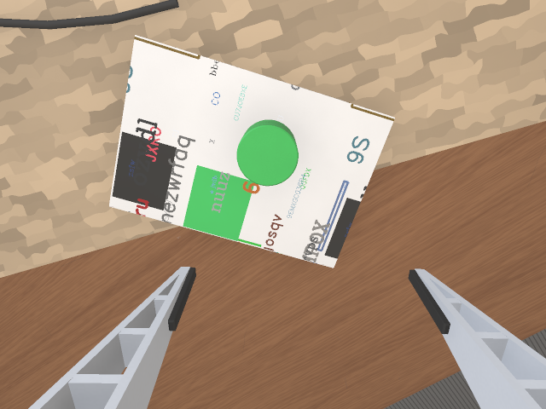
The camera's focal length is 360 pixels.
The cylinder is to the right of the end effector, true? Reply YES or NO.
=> NO
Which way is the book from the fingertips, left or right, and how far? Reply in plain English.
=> Measured sideways from the fingers, the position of the book is 0.064 meters left.
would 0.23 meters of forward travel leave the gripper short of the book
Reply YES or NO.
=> NO
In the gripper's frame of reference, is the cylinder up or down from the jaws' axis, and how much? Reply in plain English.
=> For the arm to point straight at the cylinder, its up/down shift in the gripper's own frame is 0.018 meters up.
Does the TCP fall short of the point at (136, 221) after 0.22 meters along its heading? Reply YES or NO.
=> NO
